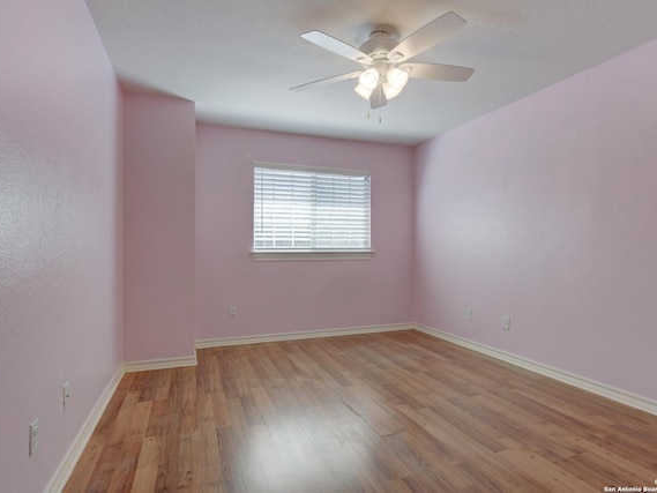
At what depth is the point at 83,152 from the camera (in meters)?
2.06

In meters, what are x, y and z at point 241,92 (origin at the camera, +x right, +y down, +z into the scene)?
(-0.74, -1.32, 3.18)

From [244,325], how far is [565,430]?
3.06 metres

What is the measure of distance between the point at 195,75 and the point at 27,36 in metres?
1.63

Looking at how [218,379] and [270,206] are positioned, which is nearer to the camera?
[218,379]

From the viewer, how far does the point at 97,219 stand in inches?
93.5

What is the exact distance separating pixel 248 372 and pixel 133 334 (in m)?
1.07

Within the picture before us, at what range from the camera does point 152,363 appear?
3.28 metres

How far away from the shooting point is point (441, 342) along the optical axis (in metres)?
4.16

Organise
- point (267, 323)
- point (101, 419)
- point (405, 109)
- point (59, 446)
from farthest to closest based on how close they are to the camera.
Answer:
point (267, 323), point (405, 109), point (101, 419), point (59, 446)

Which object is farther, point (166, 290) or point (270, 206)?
point (270, 206)

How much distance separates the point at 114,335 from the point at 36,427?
5.32 feet

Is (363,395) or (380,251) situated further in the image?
(380,251)

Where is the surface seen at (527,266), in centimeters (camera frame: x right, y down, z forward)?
(177, 17, 325)

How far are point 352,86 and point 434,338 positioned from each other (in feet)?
9.60

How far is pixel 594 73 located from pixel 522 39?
83cm

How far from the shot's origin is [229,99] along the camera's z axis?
333 centimetres

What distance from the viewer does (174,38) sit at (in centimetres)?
234

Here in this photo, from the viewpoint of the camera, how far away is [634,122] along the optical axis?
8.04ft

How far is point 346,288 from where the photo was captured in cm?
457

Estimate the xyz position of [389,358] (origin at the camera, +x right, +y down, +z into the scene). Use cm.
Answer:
(59, 108, 354)

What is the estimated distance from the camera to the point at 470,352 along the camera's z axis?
147 inches

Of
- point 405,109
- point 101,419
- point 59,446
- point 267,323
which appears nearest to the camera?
point 59,446
